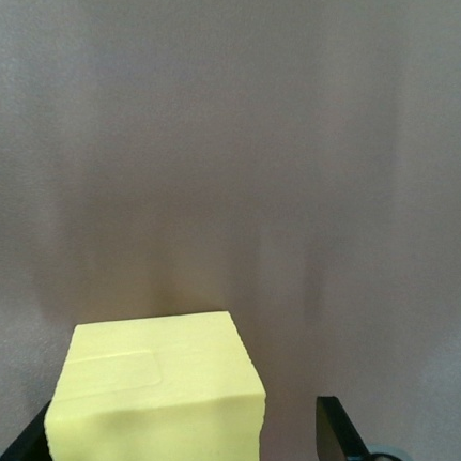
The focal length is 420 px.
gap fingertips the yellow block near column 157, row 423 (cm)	6
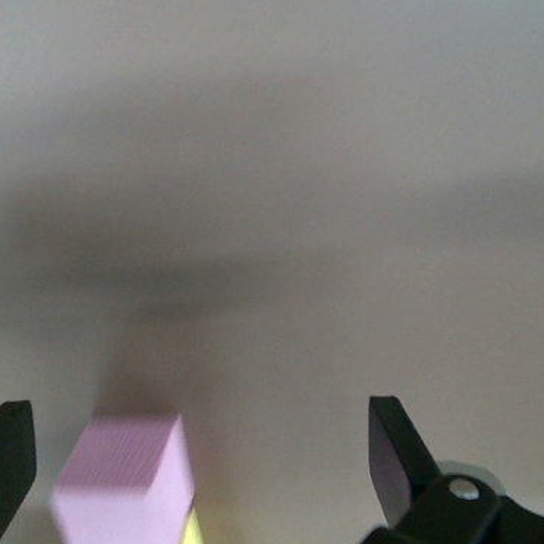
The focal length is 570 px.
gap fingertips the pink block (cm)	16
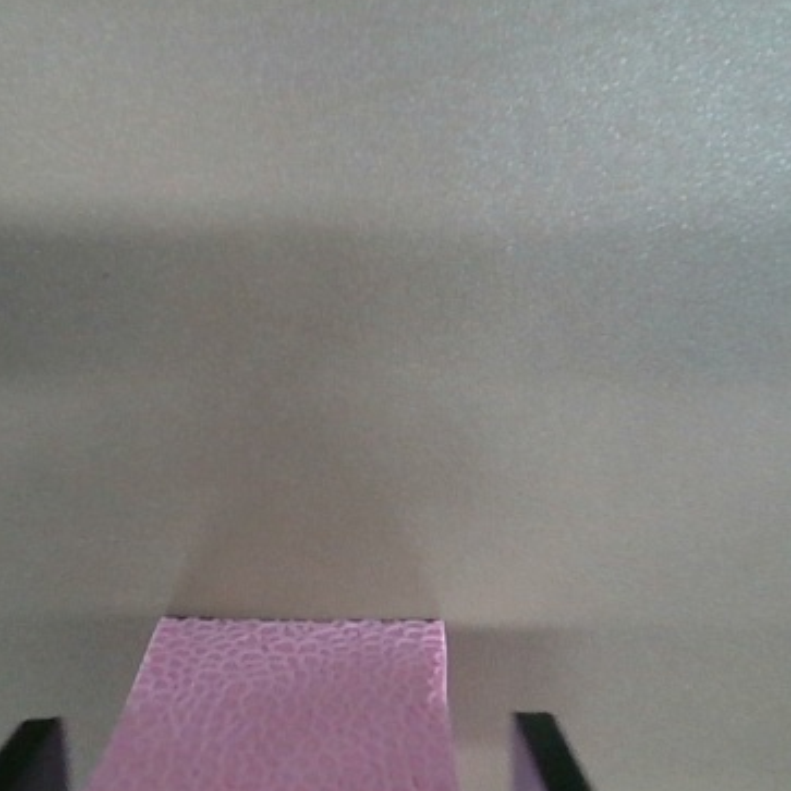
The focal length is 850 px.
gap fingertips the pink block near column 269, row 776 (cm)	3
